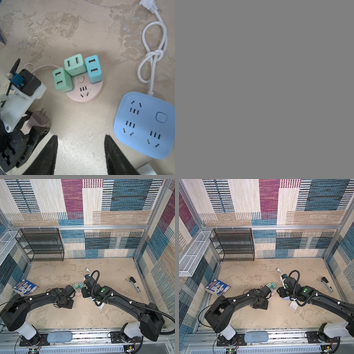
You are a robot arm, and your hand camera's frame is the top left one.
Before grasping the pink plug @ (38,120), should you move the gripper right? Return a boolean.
false
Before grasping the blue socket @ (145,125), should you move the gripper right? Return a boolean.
true
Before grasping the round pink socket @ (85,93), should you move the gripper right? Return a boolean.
true
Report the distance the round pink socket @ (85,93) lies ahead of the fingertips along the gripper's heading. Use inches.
around 5.2 inches
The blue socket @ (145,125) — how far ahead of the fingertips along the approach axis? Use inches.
around 2.7 inches
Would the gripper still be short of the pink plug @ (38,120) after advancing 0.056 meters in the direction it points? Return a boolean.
true
